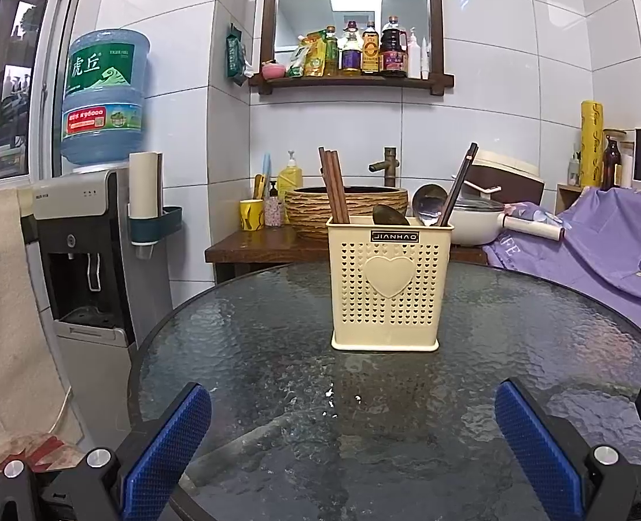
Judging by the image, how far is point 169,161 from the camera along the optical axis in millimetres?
996

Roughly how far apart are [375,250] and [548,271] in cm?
68.8

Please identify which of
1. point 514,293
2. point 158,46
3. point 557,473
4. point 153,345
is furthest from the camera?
point 158,46

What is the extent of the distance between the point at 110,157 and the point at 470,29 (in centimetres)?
137.6

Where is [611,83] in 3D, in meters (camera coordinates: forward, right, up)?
(0.956, 1.170, 0.767)

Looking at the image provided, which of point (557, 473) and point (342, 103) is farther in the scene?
point (342, 103)

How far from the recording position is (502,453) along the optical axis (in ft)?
0.772

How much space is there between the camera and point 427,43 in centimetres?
116.3

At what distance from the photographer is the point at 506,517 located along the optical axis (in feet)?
0.563

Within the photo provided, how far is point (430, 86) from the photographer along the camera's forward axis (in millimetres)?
1187

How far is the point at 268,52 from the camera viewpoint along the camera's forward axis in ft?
4.020

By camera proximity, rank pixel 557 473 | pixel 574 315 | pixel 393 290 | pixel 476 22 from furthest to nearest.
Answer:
pixel 476 22 > pixel 574 315 > pixel 393 290 > pixel 557 473

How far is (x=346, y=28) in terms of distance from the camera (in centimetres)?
115.4

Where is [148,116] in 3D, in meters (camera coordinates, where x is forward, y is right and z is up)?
(0.964, -0.550, 0.455)

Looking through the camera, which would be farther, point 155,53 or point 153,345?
point 155,53

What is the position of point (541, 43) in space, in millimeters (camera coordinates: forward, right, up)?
(1090, 908, 958)

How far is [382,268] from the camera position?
39.3 centimetres

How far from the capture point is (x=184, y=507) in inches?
7.69

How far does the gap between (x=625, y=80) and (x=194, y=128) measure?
5.196 ft

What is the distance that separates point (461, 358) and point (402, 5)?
1.390 m

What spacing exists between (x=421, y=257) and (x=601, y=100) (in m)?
1.441

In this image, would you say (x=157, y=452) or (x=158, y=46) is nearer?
(x=157, y=452)

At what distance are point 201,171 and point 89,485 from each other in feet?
3.402
